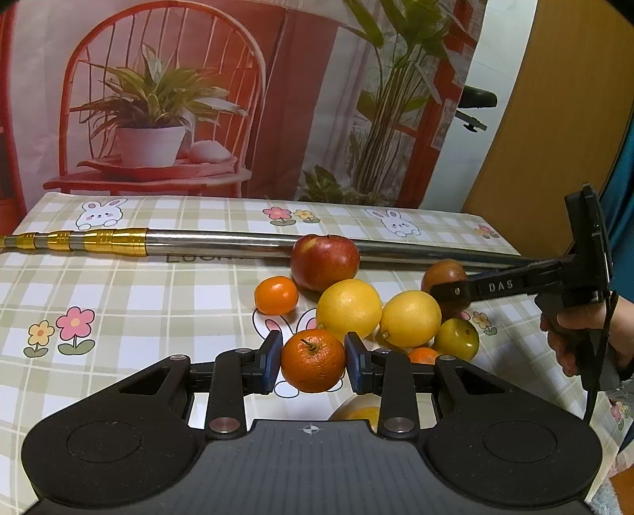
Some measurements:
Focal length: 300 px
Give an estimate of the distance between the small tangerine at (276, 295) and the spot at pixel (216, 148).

42.1 cm

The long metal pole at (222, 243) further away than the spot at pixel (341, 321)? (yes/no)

yes

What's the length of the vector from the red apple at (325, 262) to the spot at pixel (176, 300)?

14.5 cm

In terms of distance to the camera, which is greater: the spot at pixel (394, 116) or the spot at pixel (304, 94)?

the spot at pixel (394, 116)

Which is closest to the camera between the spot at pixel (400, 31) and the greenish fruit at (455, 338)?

the greenish fruit at (455, 338)

